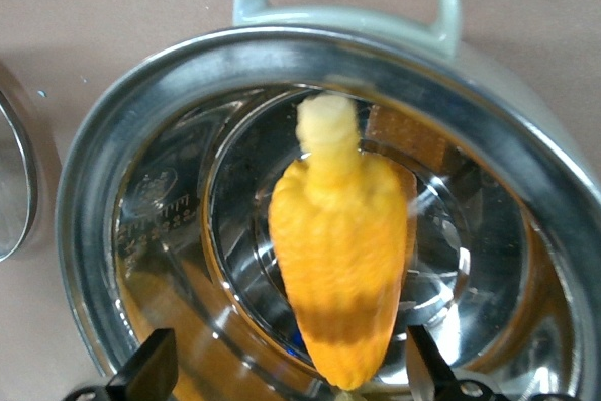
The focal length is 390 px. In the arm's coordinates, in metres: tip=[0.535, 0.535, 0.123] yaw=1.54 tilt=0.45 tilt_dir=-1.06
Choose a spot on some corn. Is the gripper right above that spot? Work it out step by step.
Corn: at (337, 208)
Going straight down, the gripper lands at: (314, 300)
Offset right in the image ≈ 0.012 m
Offset up in the image ≈ 0.049 m
Image right, in the arm's axes = (cos(yaw), sin(yaw)) = (cos(1.54), sin(1.54)) = (0.031, 1.000)
Image up, in the arm's axes = (-sin(yaw), cos(yaw)) = (-1.000, 0.031)
Move = offset right × image right + offset up × image up = 0.012 × (0.031, 1.000) + 0.049 × (-1.000, 0.031) = (-0.049, 0.014) m
Target = tip + move = (0.535, 0.535) + (-0.049, 0.014) = (0.486, 0.549) m
Distance to move = √((-0.049)² + 0.014²) = 0.051 m
Lined up (within 0.02 m)? 0.051 ≥ 0.02, so no
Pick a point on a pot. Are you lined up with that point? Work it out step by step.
Pot: at (523, 276)
Going straight down, the gripper lands at: (314, 300)
Offset right in the image ≈ 0.098 m
Offset up in the image ≈ -0.014 m (measured in the arm's xy plane; from this camera angle, the point appears above the landing spot)
Image right, in the arm's axes = (cos(yaw), sin(yaw)) = (cos(1.54), sin(1.54)) = (0.031, 1.000)
Image up, in the arm's axes = (-sin(yaw), cos(yaw)) = (-1.000, 0.031)
Move = offset right × image right + offset up × image up = 0.098 × (0.031, 1.000) + (-0.014) × (-1.000, 0.031) = (0.017, 0.098) m
Target = tip + move = (0.535, 0.535) + (0.017, 0.098) = (0.552, 0.633) m
Distance to move = √(0.017² + 0.098²) = 0.099 m
Lined up (within 0.02 m)? 0.099 ≥ 0.02, so no
